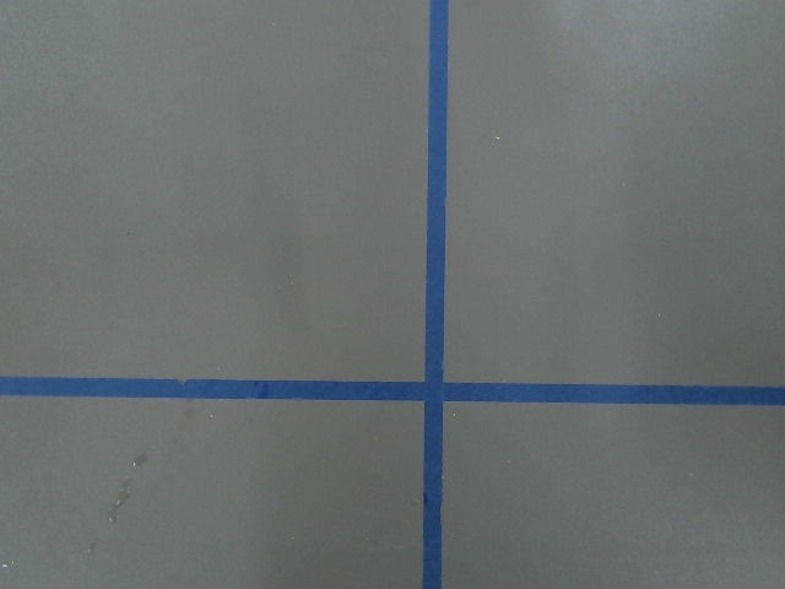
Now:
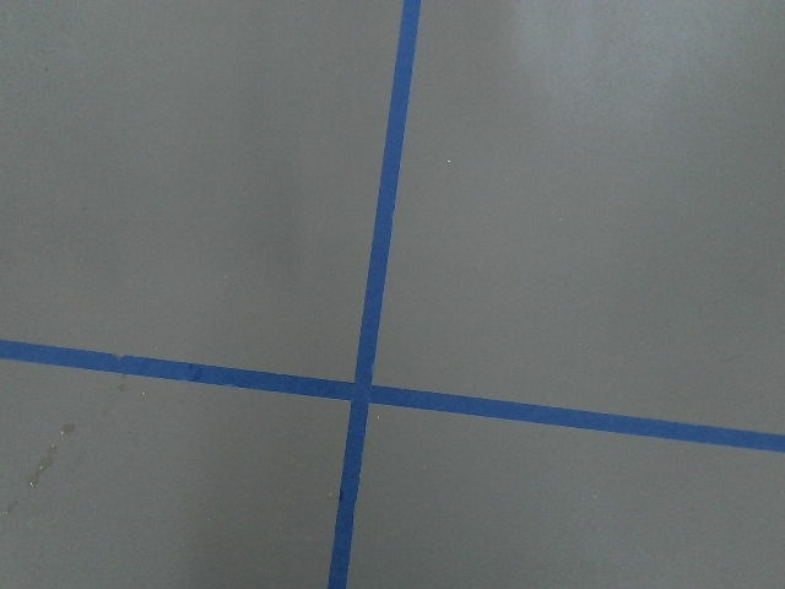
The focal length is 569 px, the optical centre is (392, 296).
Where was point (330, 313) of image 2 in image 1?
[392, 313]
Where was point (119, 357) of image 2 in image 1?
[182, 382]
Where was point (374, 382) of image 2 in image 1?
[446, 379]
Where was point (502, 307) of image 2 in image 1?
[571, 286]
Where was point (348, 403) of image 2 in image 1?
[422, 403]
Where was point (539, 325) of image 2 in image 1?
[613, 301]
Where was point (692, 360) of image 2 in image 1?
[780, 318]
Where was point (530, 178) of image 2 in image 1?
[586, 146]
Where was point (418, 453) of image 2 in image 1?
[501, 448]
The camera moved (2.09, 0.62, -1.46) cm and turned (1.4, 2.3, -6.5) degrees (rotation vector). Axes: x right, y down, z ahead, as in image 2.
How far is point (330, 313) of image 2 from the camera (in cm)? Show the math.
Match in image 1: (392, 313)
Lens distortion: small
Without the rotation = (392, 313) rotated by (-1.4, -2.3, 6.5) degrees = (366, 326)
Shift in x = 366 - 330 = 36 px
Pixels from centre = 366 - 392 = -26 px
Depth = (focal length × move right - pixels from centre × move ahead) / shift = (569 × 2.09 - (-26) × (-1.46)) / 36 = (1189.21 - 37.96) / 36 = 1151.25 / 36 = 32.0 cm
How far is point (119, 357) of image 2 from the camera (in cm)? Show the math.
Match in image 1: (182, 382)
Lens distortion: small
Without the rotation = (182, 382) rotated by (-1.4, -2.3, 6.5) degrees = (145, 372)
Shift in x = 145 - 119 = 26 px
Pixels from centre = 145 - 392 = -247 px
Depth = (focal length × move right - pixels from centre × move ahead) / shift = (569 × 2.09 - (-247) × (-1.46)) / 26 = (1189.21 - 360.62) / 26 = 828.59 / 26 = 31.9 cm
